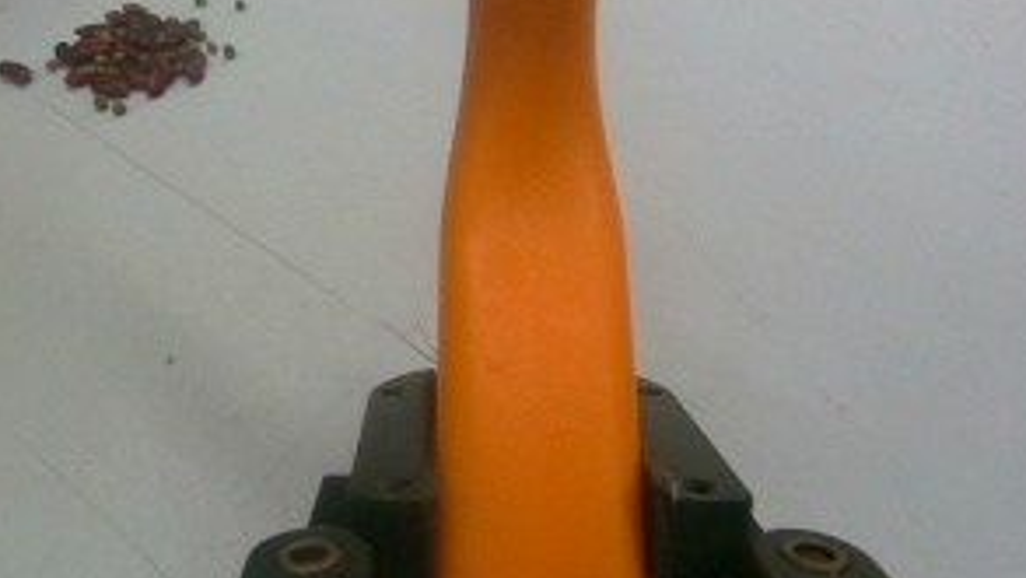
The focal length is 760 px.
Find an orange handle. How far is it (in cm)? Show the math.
Location: (530, 324)
Edges: (439, 392), (635, 392)
Span in pixels = 635 − 439 = 196 px
True span ≈ 2.3 cm
Distance = focal length × true span ÷ span in pixels = 760 × 2.3 ÷ 196 = 8.9 cm
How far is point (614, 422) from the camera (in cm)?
8.5
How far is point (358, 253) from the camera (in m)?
0.245
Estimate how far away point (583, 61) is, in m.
0.104
